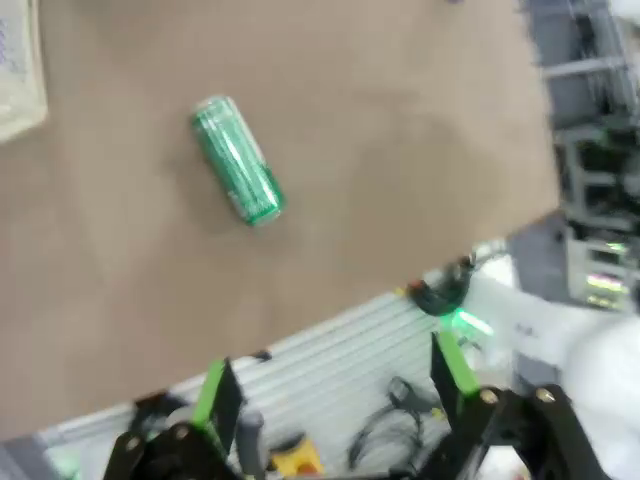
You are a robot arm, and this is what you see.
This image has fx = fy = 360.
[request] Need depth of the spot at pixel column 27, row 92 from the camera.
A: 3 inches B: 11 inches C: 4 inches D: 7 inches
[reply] B: 11 inches
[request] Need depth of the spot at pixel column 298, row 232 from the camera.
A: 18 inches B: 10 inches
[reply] A: 18 inches
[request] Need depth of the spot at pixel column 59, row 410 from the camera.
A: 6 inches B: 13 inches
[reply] B: 13 inches
